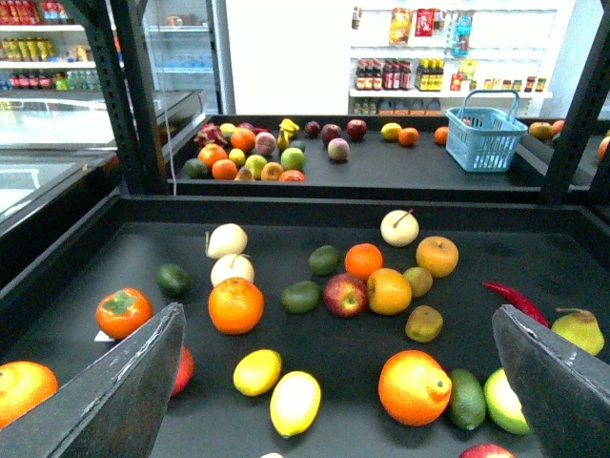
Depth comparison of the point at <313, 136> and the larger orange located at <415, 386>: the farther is the point at <313, 136>.
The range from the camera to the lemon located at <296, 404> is 51.1 centimetres.
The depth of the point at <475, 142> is 129.9 centimetres.
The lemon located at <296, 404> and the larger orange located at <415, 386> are 16.0 centimetres apart.
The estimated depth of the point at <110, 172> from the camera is 107.4 centimetres.
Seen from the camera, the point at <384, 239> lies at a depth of 93.1 centimetres.
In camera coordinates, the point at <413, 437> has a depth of 51.2 centimetres.
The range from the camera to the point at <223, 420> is 53.7 centimetres.
